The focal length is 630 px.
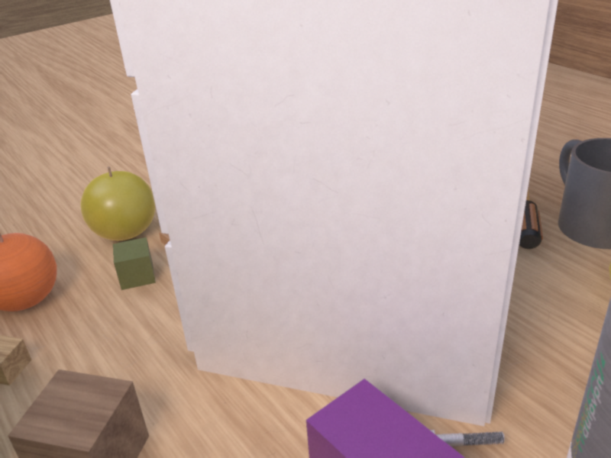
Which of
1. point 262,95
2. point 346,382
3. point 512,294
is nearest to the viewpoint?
point 262,95

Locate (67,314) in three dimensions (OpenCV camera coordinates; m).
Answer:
(-0.204, 0.073, 0.539)

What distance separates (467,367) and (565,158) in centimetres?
32.4

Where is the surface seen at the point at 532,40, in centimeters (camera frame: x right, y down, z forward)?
(10.0, -8.3, 27.7)

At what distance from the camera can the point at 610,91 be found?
86.8 centimetres

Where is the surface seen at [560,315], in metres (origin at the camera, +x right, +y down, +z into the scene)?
(0.204, 0.069, 0.503)

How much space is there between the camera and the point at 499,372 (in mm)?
457

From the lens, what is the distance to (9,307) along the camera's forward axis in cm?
52.2

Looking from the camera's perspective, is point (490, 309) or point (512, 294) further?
point (512, 294)

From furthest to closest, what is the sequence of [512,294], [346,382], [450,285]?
[512,294]
[346,382]
[450,285]

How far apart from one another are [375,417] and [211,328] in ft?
0.456

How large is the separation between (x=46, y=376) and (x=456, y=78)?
373mm

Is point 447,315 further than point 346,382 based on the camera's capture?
No

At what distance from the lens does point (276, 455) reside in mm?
409

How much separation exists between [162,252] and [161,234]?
0.018 m

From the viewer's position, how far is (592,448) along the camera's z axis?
0.322m

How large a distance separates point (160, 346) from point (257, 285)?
0.443 feet

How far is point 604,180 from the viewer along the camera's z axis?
53.8 cm

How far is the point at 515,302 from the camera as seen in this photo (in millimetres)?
519

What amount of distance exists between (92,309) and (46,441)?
19.1 centimetres

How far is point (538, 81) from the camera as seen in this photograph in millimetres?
289

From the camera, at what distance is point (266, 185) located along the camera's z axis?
1.192 feet

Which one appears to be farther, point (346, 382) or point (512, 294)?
point (512, 294)
